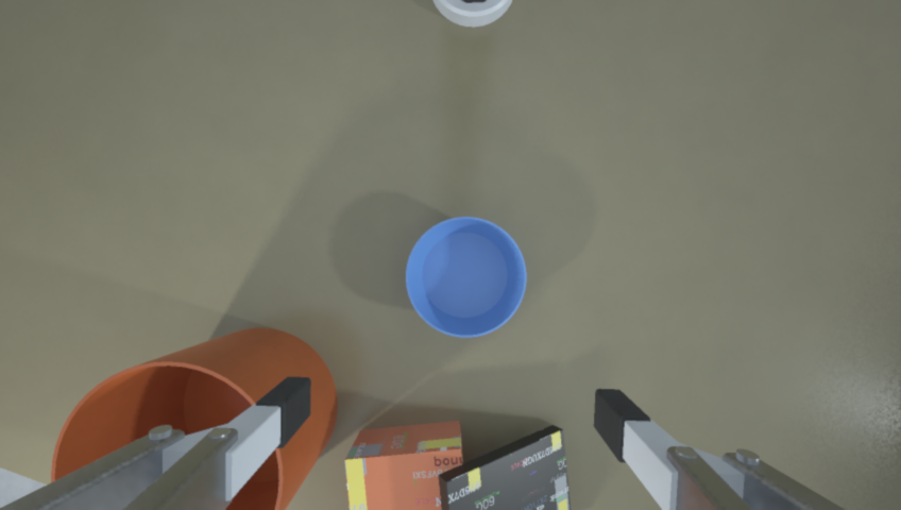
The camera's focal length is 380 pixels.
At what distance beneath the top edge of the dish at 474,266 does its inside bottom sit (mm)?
38
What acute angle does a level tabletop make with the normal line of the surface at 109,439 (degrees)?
0
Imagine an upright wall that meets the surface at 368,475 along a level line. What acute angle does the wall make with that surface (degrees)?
90
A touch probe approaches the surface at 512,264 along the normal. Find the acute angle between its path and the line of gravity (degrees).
73
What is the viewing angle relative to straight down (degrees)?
0
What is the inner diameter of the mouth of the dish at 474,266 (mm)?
109
